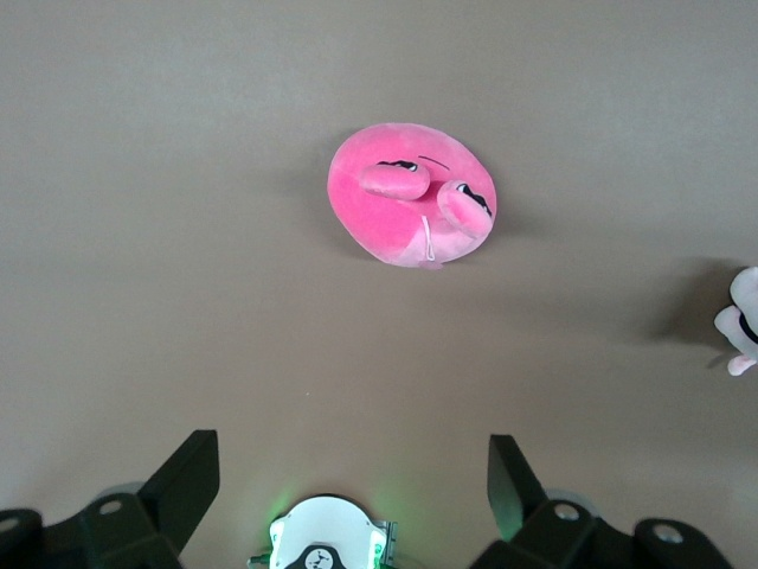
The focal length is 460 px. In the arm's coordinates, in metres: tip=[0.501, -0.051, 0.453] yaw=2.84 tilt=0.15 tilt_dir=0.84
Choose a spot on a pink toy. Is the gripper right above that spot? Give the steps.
Pink toy: at (411, 195)
Going straight down, the gripper lands at: (395, 261)
Offset right in the image: about 0.021 m
Offset up in the image: about 0.087 m
Image right, in the arm's axes = (cos(yaw), sin(yaw)) = (cos(2.84), sin(2.84)) = (-0.955, 0.297)
Image up, in the arm's axes = (-sin(yaw), cos(yaw)) = (-0.297, -0.955)
Move = offset right * image right + offset up * image up = 0.021 * (-0.955, 0.297) + 0.087 * (-0.297, -0.955) = (-0.046, -0.077) m
New position = tip + move = (0.501, -0.051) + (-0.046, -0.077) = (0.455, -0.128) m
Distance to move = sqrt((-0.046)^2 + (-0.077)^2) = 0.090 m
Lined up (within 0.02 m)? 0.090 >= 0.02, so no
